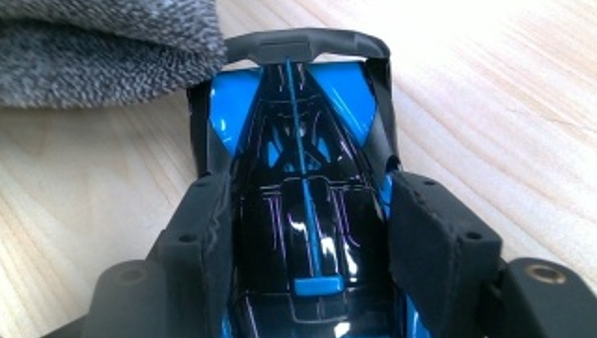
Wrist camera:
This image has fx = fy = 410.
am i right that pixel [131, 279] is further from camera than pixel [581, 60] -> no
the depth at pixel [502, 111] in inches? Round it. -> 7 in
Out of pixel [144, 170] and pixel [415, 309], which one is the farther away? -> pixel [144, 170]
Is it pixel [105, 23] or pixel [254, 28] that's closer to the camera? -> pixel [105, 23]
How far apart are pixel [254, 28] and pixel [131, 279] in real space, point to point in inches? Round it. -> 6 in
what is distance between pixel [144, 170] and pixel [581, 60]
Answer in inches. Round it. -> 7 in
